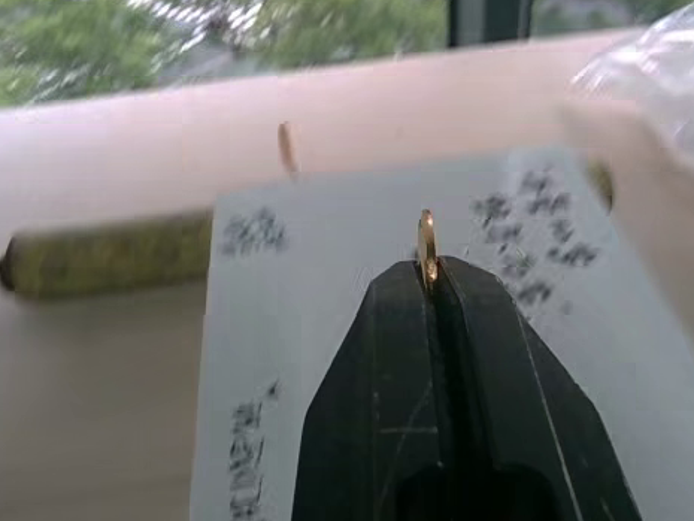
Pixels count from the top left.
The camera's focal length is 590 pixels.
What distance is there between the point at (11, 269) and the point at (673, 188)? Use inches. 16.9
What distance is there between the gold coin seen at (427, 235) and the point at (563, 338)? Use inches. 1.7
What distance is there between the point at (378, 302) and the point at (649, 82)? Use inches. 15.5
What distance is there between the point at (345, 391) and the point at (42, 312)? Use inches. 14.1
